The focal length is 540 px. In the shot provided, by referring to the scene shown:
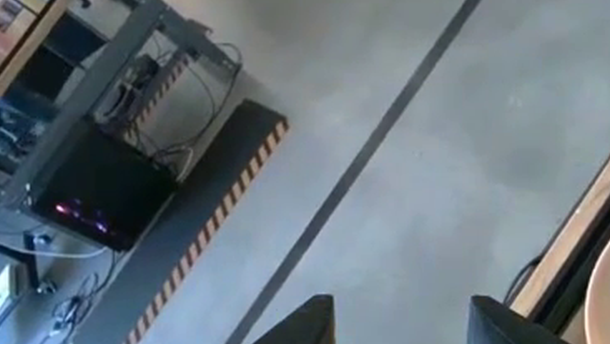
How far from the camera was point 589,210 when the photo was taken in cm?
37.8

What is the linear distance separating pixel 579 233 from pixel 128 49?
9.158ft

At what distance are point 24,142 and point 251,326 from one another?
1701mm

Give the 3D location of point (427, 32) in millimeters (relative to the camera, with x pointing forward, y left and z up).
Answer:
(2146, -489, 547)

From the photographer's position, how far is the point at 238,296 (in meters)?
2.066

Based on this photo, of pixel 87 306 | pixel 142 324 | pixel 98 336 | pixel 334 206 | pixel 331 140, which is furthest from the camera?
pixel 87 306

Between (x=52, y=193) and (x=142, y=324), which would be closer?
(x=142, y=324)

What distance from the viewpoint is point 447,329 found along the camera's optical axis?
1.384 meters

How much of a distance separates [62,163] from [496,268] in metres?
2.053

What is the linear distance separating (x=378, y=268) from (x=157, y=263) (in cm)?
132.0

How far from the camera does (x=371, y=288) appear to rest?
5.379 feet

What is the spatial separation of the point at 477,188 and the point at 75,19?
7.615 feet

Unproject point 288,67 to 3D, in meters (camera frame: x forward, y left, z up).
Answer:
(2.746, 0.074, 0.511)

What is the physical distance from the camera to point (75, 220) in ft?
8.819

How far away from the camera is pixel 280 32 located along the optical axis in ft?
9.885

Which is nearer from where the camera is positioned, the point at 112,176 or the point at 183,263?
the point at 183,263

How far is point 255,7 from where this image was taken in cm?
340.0

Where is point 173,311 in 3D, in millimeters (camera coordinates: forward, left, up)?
(2307, 555, -597)

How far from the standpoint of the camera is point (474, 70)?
185.4 cm

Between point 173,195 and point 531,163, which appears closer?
point 531,163

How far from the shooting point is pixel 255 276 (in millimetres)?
2057

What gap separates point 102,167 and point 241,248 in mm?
919

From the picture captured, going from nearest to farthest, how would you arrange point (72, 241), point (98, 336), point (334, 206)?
1. point (334, 206)
2. point (98, 336)
3. point (72, 241)
